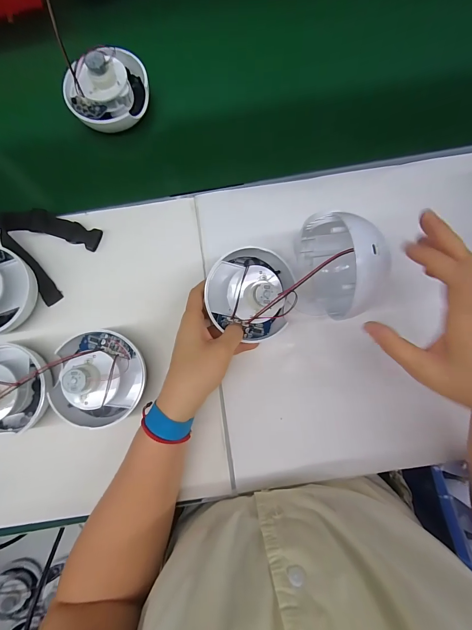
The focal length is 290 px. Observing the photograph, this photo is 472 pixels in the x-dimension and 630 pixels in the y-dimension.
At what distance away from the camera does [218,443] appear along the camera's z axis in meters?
0.355

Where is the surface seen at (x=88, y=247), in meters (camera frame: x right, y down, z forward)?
(-0.192, -0.088, 0.380)

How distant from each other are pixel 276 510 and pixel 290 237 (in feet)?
1.006

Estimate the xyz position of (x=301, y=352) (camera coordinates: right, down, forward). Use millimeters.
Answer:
(87, 50, 385)

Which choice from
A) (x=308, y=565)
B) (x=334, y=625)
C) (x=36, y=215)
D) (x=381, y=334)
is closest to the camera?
(x=334, y=625)

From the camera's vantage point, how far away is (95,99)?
1.222ft

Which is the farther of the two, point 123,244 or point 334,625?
point 123,244

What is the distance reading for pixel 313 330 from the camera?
1.252 ft

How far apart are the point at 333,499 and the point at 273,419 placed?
4.60 inches

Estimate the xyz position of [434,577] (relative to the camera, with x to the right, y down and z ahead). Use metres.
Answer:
(0.133, 0.176, 0.195)

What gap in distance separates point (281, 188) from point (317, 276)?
134 millimetres

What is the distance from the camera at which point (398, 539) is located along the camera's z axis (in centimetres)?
22.3

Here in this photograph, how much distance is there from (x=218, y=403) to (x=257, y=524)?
0.448 feet

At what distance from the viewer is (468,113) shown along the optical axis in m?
0.504

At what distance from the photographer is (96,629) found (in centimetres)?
24.2

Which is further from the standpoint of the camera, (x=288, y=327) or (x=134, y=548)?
(x=288, y=327)

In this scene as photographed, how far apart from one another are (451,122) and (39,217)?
691 millimetres

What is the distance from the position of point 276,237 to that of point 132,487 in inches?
13.04

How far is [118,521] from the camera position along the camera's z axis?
0.921ft

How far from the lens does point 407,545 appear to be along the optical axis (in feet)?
0.717

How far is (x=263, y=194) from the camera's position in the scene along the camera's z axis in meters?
0.397

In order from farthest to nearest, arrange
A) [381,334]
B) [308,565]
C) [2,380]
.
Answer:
[2,380]
[381,334]
[308,565]

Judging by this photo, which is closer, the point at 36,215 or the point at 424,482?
the point at 36,215
